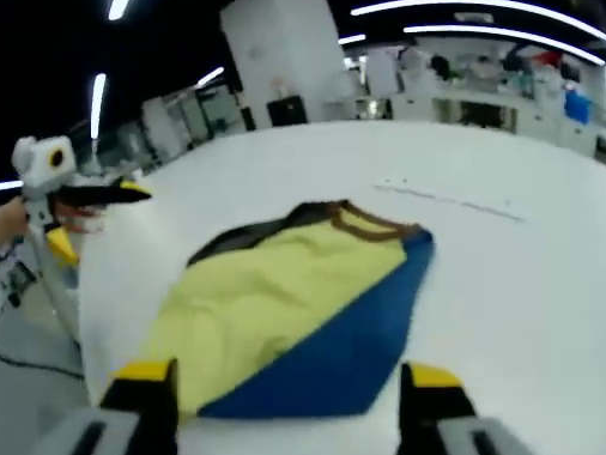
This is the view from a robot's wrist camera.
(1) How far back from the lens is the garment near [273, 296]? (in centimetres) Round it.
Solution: 25 cm
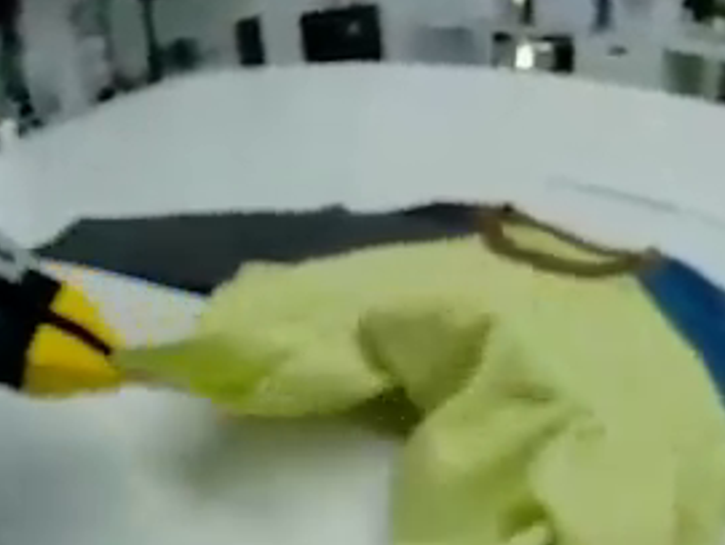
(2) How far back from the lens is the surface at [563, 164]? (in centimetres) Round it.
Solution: 56 cm
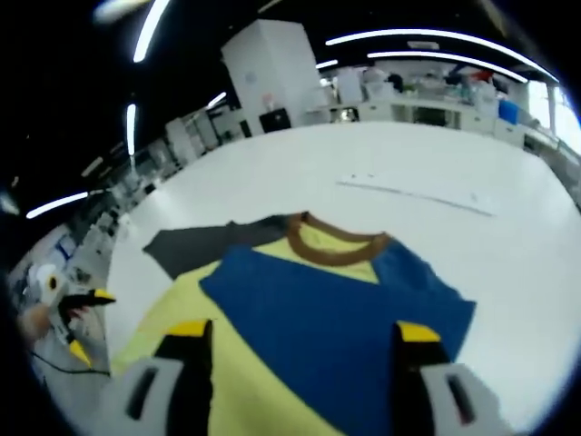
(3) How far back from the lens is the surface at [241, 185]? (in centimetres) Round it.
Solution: 50 cm
